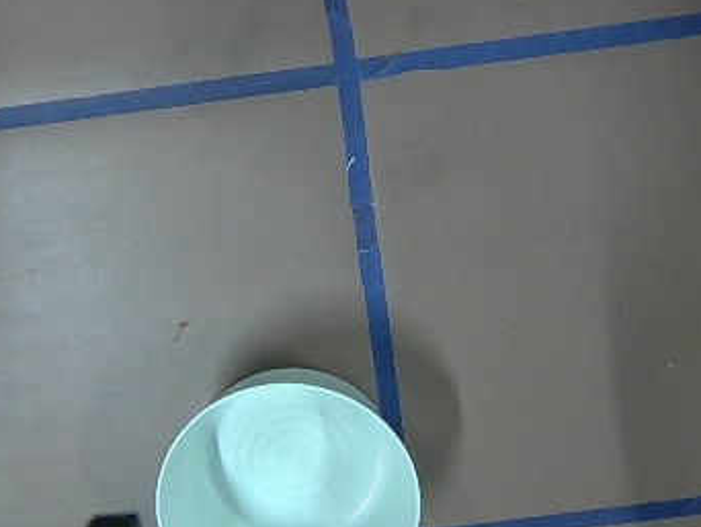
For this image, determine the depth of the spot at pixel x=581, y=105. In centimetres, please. 43
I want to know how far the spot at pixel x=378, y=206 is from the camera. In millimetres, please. 445
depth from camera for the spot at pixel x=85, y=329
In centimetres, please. 46
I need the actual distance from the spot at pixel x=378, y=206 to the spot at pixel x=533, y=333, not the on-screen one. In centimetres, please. 10
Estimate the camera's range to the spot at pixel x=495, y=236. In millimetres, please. 449
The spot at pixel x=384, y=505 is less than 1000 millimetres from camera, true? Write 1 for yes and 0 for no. 1
